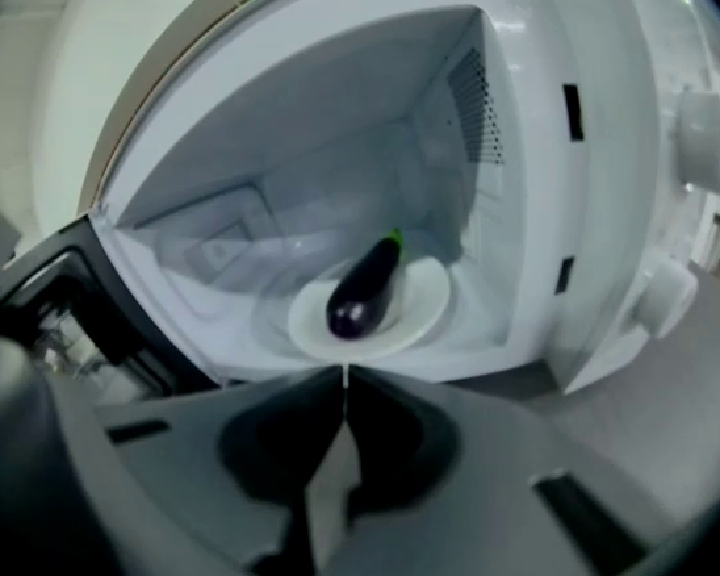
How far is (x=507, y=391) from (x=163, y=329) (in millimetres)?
315

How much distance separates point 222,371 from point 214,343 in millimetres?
34

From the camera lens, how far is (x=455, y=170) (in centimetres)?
13.5

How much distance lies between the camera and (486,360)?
12.8 centimetres

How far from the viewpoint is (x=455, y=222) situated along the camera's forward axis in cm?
17.7

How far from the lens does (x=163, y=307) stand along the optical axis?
0.145m

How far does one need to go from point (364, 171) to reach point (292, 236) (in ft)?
0.613

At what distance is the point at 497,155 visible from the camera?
7.3cm

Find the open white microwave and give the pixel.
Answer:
(313, 136)

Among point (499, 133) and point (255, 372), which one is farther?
point (255, 372)

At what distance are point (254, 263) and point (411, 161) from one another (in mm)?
301

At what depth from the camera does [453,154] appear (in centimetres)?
12.5

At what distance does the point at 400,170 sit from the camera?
0.275m

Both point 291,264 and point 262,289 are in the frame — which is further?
point 291,264

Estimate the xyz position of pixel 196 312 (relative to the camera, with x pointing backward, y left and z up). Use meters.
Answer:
(-0.181, 0.183, -0.031)

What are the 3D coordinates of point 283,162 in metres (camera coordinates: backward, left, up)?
(-0.272, 0.124, 0.205)

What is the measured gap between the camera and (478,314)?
14.1 cm

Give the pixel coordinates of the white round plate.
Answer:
(426, 309)

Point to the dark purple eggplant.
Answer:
[364, 287]

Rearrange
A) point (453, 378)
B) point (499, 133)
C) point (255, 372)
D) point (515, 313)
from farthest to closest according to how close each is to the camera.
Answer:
point (255, 372)
point (453, 378)
point (515, 313)
point (499, 133)
